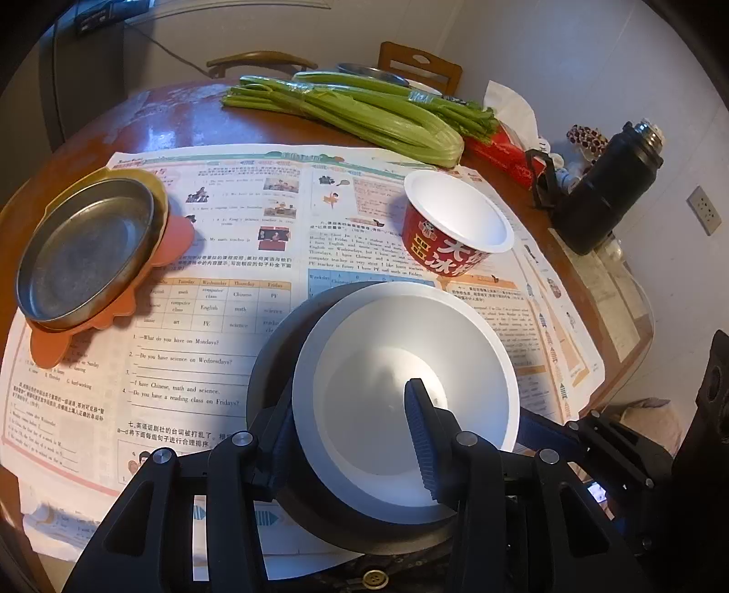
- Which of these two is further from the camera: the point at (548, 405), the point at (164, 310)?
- The point at (548, 405).
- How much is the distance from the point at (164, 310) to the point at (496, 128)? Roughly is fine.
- Approx. 47 cm.
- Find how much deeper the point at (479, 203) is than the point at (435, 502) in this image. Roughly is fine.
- Approx. 16 cm.
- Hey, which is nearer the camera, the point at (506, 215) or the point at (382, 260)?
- The point at (382, 260).
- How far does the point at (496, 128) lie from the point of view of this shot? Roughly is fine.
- Approx. 33 cm.
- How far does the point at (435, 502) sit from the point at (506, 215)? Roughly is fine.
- Approx. 39 cm.
